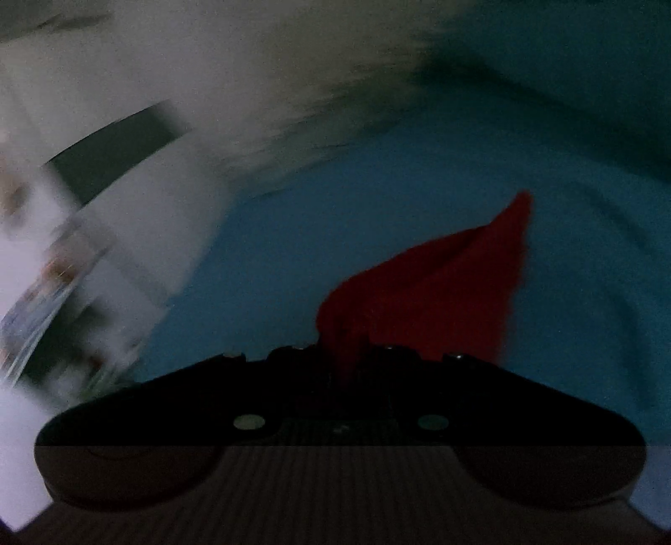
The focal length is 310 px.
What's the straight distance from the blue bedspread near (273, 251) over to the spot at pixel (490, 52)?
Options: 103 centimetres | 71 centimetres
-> 71 centimetres
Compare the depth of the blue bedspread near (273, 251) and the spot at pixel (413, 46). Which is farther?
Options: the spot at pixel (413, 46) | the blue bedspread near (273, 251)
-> the spot at pixel (413, 46)
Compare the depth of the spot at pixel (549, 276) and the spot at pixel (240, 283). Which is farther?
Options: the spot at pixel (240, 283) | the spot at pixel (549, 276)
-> the spot at pixel (240, 283)
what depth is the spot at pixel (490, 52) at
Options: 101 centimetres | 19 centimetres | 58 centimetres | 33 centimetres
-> 58 centimetres
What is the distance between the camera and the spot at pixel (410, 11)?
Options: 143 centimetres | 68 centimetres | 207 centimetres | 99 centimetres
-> 99 centimetres
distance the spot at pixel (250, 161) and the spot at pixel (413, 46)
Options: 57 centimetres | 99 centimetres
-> 99 centimetres
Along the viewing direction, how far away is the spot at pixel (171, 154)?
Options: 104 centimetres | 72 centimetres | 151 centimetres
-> 151 centimetres
